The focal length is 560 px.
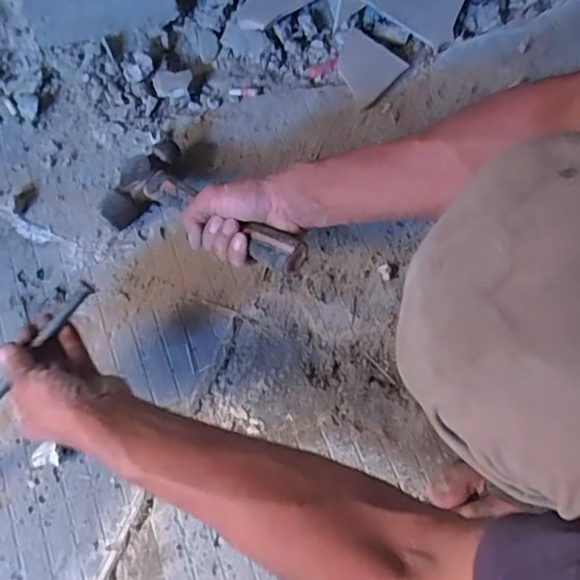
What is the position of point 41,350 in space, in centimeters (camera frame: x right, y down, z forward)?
(-21.7, 5.3, 48.6)

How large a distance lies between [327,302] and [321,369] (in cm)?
7.3

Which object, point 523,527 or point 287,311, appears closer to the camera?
point 523,527

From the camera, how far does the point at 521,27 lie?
721mm

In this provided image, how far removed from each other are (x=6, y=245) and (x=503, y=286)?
59.1 cm

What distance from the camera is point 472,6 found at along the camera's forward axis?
0.748 m

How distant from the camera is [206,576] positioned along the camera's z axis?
510mm

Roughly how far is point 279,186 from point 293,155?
0.179 meters

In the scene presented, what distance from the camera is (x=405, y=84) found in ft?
2.256

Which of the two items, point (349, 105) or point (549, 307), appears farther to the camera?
point (349, 105)

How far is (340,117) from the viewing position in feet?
2.227

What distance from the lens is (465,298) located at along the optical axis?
185 millimetres

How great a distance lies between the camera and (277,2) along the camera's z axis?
2.342ft

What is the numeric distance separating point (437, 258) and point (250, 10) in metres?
0.626

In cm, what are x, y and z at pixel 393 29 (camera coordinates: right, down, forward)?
(13.5, -34.0, 72.7)

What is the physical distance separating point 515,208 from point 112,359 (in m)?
0.486

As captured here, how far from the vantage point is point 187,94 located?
0.683m

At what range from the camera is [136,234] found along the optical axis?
0.630 meters

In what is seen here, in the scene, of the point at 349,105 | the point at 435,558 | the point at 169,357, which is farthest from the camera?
the point at 349,105

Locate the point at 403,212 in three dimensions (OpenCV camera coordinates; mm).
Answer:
(100, -68, 490)

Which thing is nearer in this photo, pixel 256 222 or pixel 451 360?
pixel 451 360

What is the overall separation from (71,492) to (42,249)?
0.263 metres

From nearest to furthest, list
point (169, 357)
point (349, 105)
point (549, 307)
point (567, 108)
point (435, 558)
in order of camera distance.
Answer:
point (549, 307), point (435, 558), point (567, 108), point (169, 357), point (349, 105)
